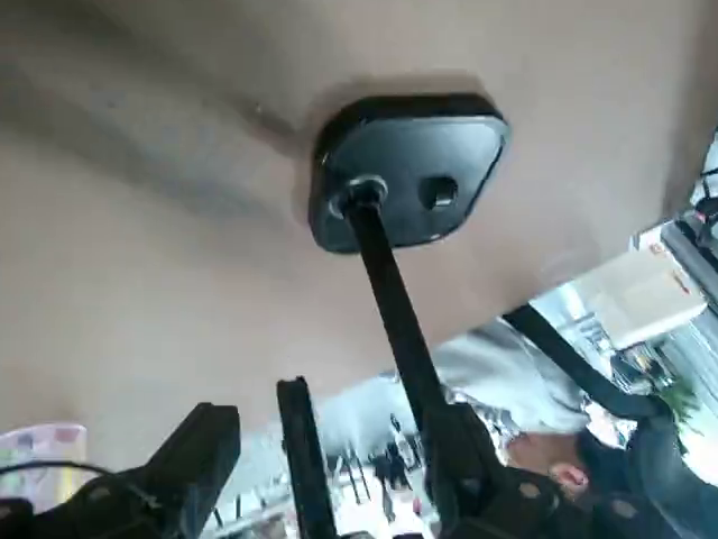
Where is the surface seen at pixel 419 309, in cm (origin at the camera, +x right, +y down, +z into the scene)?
(6.6, 4.1, 50.8)

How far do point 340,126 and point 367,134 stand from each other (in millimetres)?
15

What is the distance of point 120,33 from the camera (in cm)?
16.8

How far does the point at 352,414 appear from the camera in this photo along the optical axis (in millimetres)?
4277

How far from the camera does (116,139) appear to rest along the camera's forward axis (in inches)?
8.08

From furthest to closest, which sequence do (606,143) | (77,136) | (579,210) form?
1. (579,210)
2. (606,143)
3. (77,136)

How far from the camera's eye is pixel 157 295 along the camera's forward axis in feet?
1.053

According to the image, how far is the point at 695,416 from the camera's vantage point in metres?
5.244

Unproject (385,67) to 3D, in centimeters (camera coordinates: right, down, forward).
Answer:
(1.2, -10.5, 22.0)

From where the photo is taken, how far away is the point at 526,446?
0.807 metres

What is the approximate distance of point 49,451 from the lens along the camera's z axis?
44.3 centimetres

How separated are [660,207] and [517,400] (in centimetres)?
41.6

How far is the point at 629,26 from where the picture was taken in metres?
0.248

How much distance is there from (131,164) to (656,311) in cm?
213.4

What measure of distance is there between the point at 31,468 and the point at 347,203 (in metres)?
0.429

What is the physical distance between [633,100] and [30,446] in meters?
0.621

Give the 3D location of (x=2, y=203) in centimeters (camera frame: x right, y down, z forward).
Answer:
(-17.9, -3.5, 21.4)

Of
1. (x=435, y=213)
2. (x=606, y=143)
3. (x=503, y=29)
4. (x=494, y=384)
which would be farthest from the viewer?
(x=494, y=384)

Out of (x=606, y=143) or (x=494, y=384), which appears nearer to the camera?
(x=606, y=143)

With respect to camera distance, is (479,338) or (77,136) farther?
(479,338)

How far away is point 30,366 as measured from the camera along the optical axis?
345mm

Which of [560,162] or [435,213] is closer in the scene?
[435,213]

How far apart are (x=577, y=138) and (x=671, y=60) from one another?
0.070m
